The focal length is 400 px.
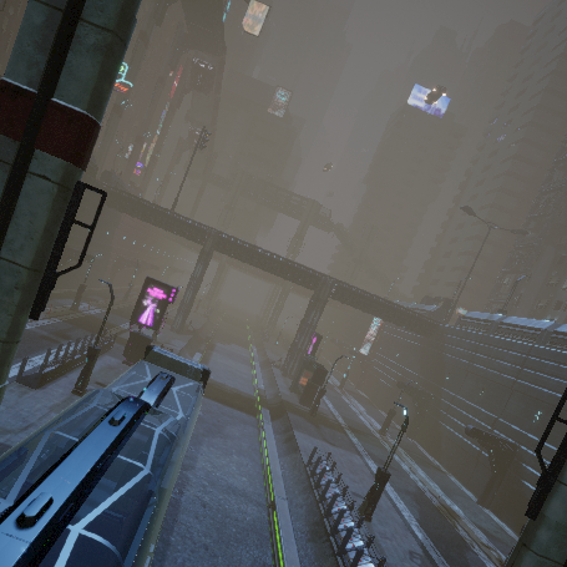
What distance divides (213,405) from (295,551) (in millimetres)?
15206

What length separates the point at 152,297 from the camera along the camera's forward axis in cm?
2576

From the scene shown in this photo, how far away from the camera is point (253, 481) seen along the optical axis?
19.5 m

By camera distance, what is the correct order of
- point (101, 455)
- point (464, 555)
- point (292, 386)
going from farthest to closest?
point (292, 386)
point (464, 555)
point (101, 455)

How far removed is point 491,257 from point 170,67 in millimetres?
62634

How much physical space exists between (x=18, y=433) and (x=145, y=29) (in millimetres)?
51195

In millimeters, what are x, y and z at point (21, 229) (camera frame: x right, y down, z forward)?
(-5891, -1182, 8447)

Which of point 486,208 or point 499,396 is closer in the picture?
point 499,396

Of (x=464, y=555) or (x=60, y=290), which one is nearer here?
(x=464, y=555)

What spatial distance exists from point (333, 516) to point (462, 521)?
11.6m

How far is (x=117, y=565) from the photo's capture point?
779 cm

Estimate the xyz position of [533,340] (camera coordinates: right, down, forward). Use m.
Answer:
(18.80, 4.63, 32.63)

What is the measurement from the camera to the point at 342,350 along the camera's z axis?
70.0 metres

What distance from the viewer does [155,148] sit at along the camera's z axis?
68571mm

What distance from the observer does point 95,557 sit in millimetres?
5092

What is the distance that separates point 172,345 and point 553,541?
103 feet

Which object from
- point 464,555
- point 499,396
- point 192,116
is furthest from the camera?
point 192,116

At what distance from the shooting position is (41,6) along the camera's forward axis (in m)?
8.51

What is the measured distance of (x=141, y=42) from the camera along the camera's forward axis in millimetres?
49161

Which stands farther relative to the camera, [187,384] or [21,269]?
[187,384]

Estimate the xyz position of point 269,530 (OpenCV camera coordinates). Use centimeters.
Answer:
(-63, 1044, 1592)

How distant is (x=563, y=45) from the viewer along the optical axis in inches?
3099

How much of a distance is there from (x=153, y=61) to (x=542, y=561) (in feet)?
269
